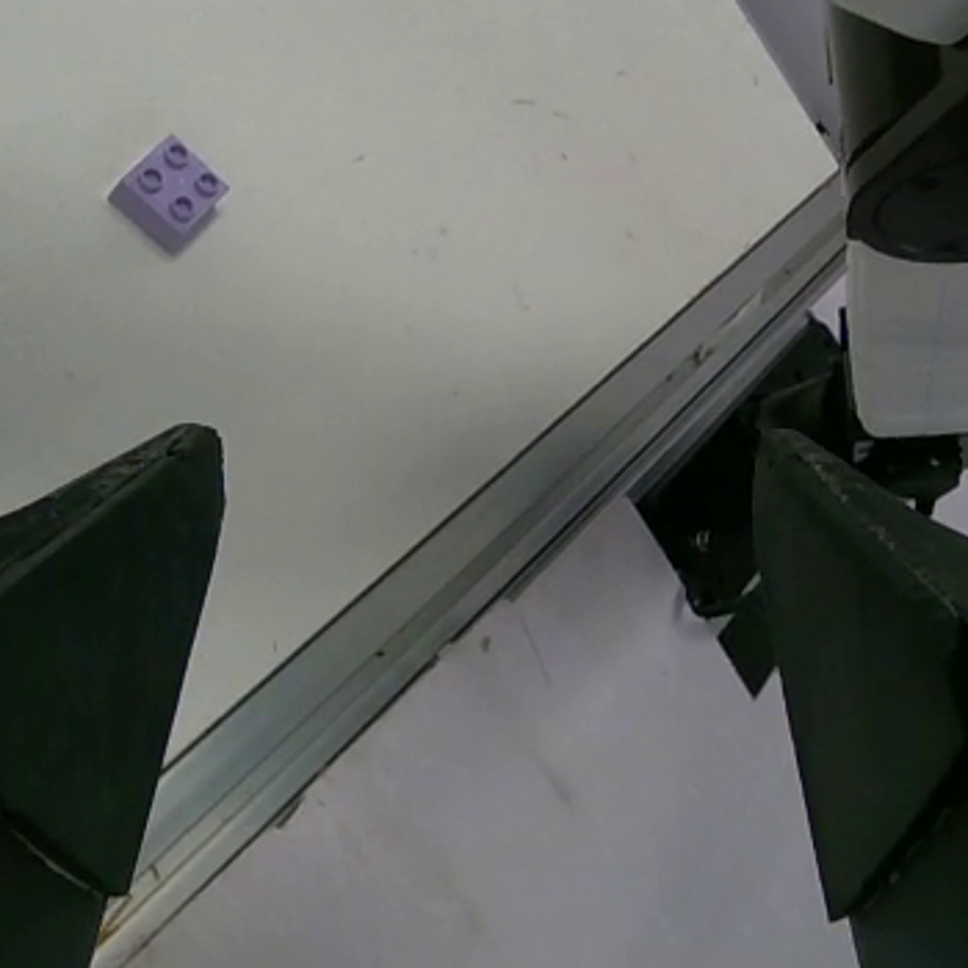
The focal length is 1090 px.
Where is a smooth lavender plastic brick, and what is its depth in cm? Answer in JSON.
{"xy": [170, 192], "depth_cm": 42.6}
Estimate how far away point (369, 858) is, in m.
0.404
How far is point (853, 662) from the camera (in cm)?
10.4
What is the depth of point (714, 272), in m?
0.636
